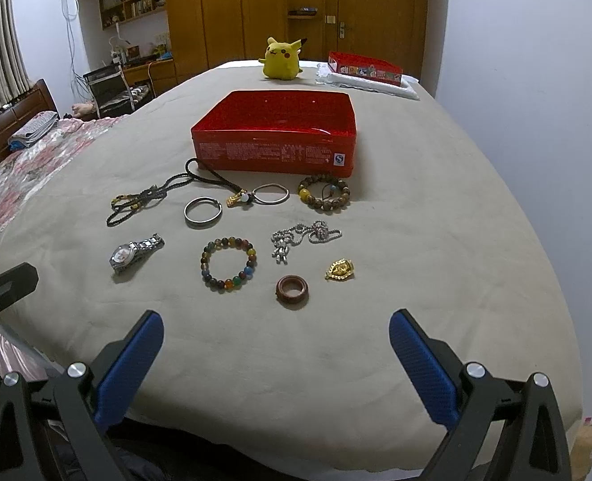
The nearer to the camera, of the yellow plush toy at [283, 58] and the point at [172, 120], is the point at [172, 120].
The nearer to the camera, of the open red tin box at [275, 133] and the point at [286, 128], is the open red tin box at [275, 133].
The nearer to the camera, of the gold pendant at [341, 269] and the point at [227, 71], is the gold pendant at [341, 269].
The nearer to the camera, of the point at [421, 443] and the silver watch at [136, 252], is the point at [421, 443].
